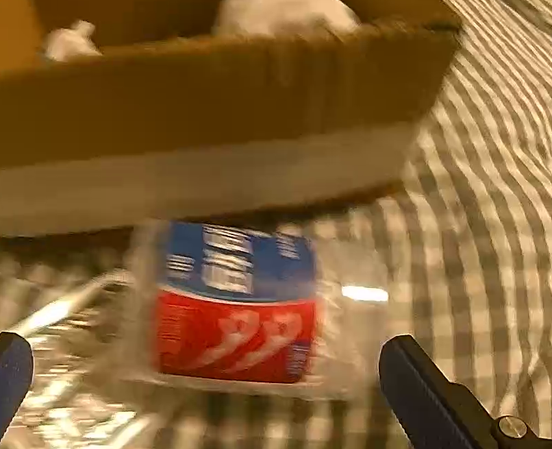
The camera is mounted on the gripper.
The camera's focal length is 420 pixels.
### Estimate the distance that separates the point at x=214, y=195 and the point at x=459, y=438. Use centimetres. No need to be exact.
14cm

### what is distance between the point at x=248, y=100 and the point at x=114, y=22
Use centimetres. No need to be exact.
20cm

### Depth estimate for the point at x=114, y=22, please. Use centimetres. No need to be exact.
27cm

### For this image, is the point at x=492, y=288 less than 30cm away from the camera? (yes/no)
yes

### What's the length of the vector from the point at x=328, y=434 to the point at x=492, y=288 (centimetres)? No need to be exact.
10cm

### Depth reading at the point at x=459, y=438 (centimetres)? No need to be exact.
7cm

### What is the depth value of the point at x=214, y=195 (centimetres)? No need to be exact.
18cm

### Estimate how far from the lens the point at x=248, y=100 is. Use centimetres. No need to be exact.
14cm

